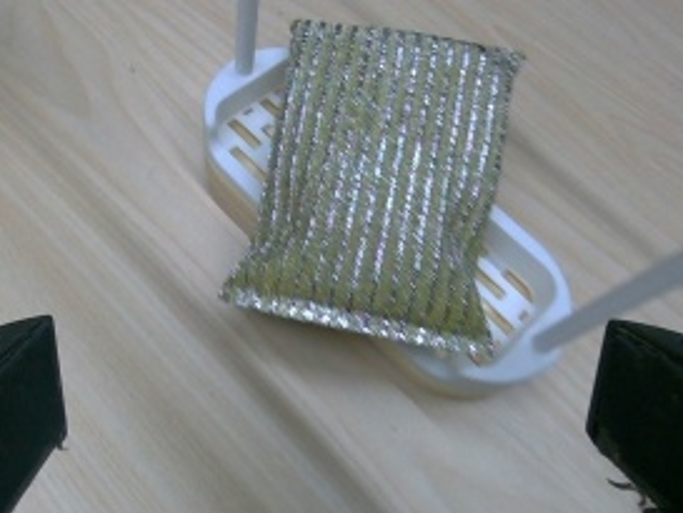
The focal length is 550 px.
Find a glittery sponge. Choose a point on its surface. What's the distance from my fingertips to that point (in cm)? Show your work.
Where the fingertips would meet: at (317, 331), depth ≈ 11.2 cm
Glittery sponge: at (359, 264), depth ≈ 18.8 cm
Forward = object depth − fingertip depth = 18.8 − 11.2 = 7.6 cm
Right of the fingertips ≈ 2.0 cm
Down from the fingertips ≈ -1.9 cm
Distance = √(forward² + right² + down²) = √(7.6² + 2.0² + (-1.9)²) = 8.1 cm
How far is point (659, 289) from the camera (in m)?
0.138
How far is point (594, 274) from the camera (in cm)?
23.1
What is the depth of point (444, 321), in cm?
18.3
